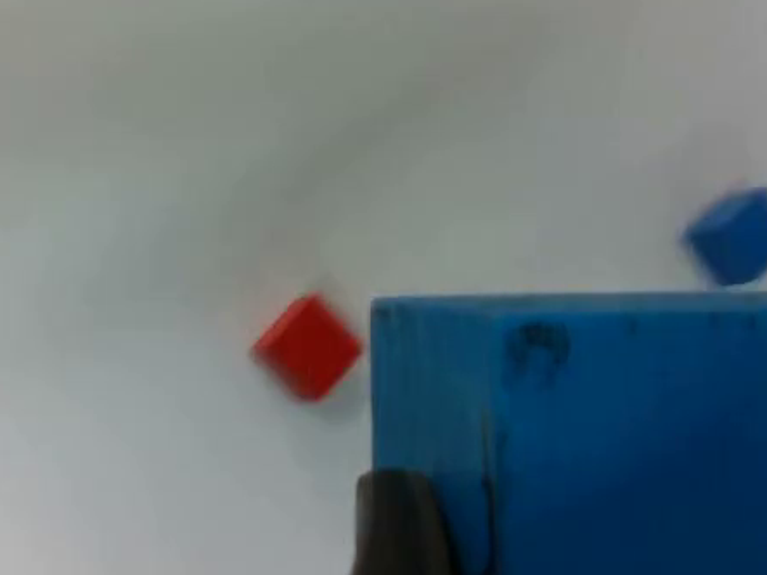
A gripper closing on the red cube seen at column 310, row 345 needs an opening of about 33 mm.
Between the large blue block and the blue cube seen at column 743, row 234, the more distant from the lens is the blue cube.
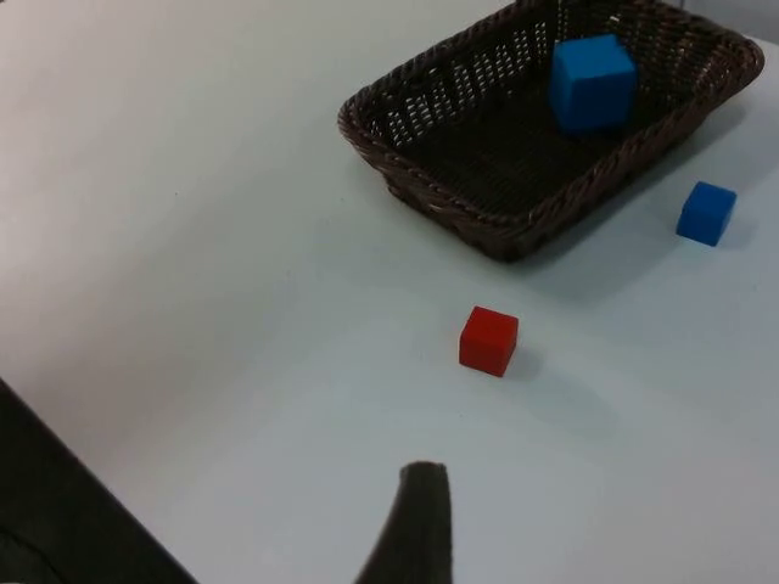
A gripper closing on the cube needs an opening of about 65 mm.
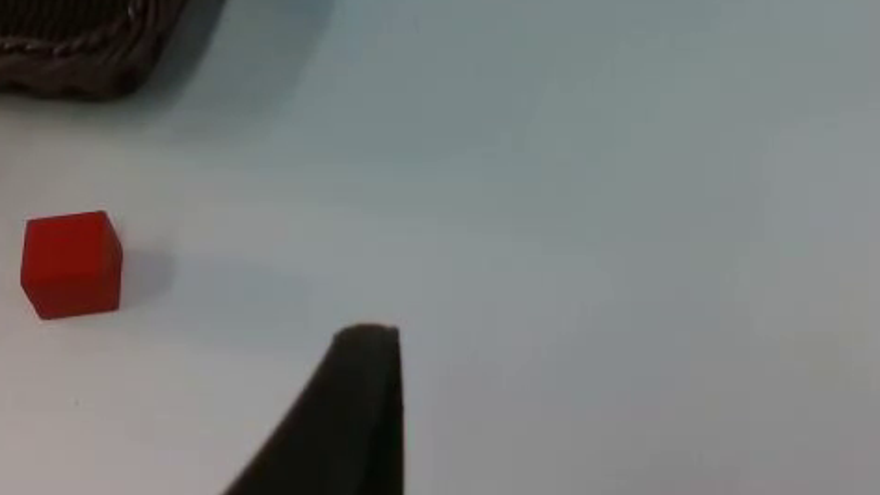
A gripper closing on the red block needs an opening of about 36 mm.
